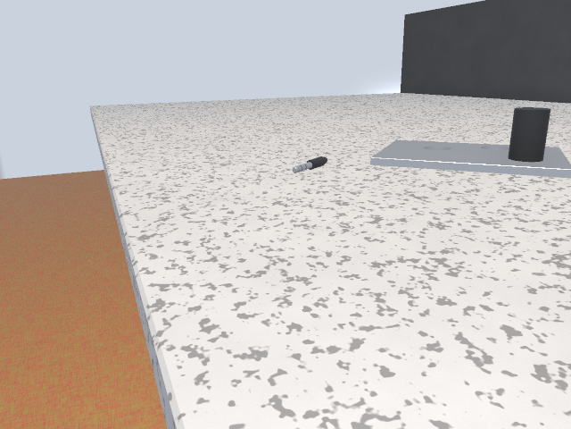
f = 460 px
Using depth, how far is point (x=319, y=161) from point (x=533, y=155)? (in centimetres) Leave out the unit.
21
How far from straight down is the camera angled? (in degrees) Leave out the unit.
73
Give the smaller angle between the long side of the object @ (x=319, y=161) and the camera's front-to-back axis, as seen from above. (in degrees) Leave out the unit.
34
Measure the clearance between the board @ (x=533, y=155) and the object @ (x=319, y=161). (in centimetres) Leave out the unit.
5
